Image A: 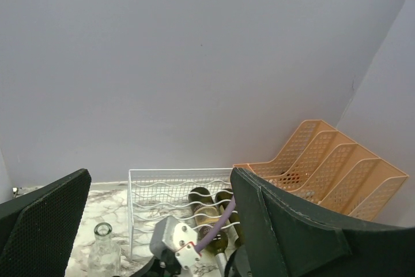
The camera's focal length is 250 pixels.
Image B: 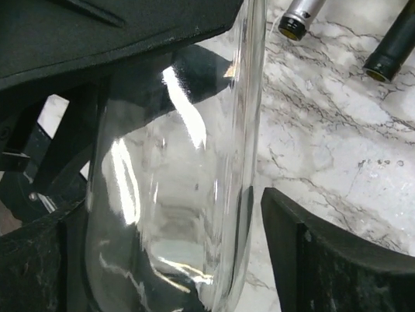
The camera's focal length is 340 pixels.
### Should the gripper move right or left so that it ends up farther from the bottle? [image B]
left

